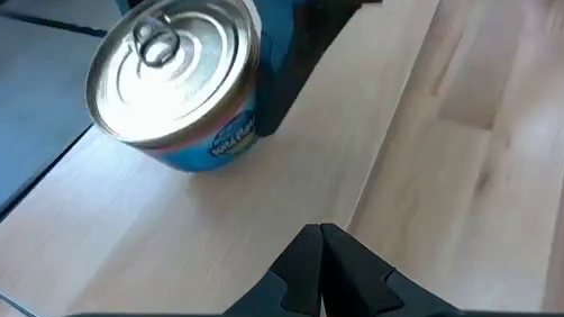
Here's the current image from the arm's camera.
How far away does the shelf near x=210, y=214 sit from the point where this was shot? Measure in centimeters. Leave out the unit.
19.5
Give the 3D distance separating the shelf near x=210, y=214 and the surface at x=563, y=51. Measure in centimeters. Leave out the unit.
28.7
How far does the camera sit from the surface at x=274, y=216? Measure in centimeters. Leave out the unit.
18.7
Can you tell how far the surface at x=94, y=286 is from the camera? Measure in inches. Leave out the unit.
6.7
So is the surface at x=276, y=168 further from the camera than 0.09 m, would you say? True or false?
True.
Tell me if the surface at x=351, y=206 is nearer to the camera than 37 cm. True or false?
True.
